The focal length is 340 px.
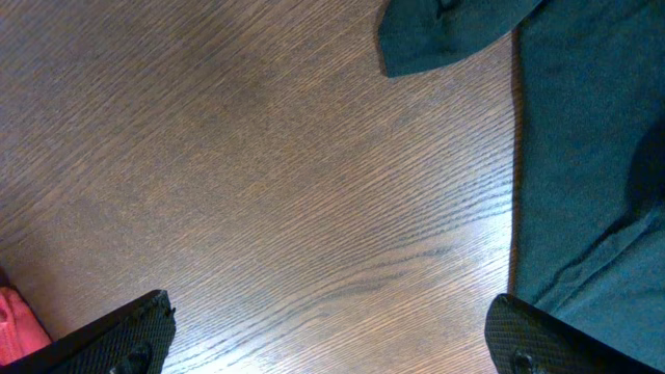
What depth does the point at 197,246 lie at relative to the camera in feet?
0.773

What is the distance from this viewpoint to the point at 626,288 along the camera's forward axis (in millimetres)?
216

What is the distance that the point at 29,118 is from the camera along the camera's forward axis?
0.222 m

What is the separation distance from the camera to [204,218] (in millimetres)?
230

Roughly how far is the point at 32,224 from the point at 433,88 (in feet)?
0.963

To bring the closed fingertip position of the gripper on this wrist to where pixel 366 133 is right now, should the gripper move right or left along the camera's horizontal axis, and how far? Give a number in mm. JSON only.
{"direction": "right", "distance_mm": 23}

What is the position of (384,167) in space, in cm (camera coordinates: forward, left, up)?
(21.0, -3.4, 1.1)

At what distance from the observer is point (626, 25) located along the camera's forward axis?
0.177 metres

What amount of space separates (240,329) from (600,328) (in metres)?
0.251

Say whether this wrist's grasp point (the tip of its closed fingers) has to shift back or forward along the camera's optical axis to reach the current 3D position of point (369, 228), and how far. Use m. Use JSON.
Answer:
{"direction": "forward", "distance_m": 0.127}

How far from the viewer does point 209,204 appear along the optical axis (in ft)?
0.743

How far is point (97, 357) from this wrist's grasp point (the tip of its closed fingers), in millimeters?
54

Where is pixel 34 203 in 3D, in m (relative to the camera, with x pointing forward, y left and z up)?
(0.238, 0.210, -0.012)

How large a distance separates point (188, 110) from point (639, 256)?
29.6 cm

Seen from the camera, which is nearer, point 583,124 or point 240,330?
point 583,124

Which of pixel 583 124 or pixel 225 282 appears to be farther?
pixel 225 282

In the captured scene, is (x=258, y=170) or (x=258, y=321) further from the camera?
(x=258, y=321)

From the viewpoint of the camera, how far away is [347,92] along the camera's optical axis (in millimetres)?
200

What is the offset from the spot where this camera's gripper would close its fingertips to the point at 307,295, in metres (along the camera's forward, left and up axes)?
(0.144, 0.016, -0.043)

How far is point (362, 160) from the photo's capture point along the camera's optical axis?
21.0 cm

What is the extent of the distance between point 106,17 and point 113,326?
204 millimetres

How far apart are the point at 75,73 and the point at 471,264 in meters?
0.283

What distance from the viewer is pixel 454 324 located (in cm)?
23.5

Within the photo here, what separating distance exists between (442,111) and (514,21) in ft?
0.187

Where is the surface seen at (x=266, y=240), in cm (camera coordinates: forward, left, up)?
(23.0, 4.3, -3.7)
